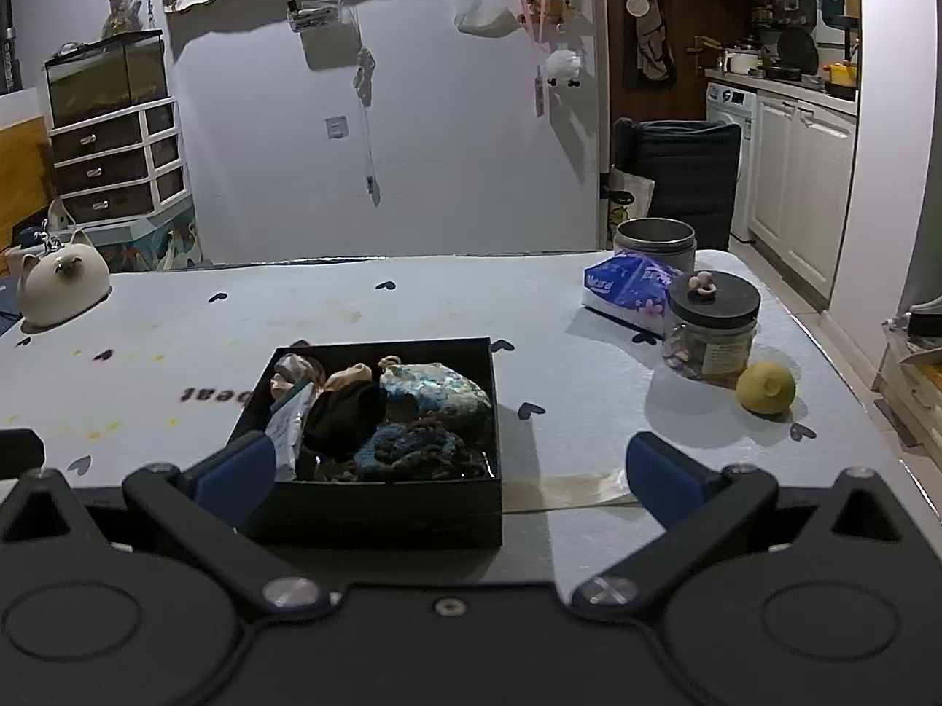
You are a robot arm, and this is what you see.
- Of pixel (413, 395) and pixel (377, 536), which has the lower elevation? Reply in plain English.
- It's pixel (377, 536).
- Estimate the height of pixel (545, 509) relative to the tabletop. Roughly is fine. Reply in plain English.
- Its height is 0.00 m.
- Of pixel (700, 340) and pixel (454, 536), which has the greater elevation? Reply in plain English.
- Pixel (700, 340) is higher.
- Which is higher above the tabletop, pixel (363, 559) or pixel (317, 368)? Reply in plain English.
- It's pixel (317, 368).
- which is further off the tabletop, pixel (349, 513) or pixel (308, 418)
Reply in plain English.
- It's pixel (308, 418).
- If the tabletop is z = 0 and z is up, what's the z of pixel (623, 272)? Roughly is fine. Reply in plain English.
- It's 0.06 m up.
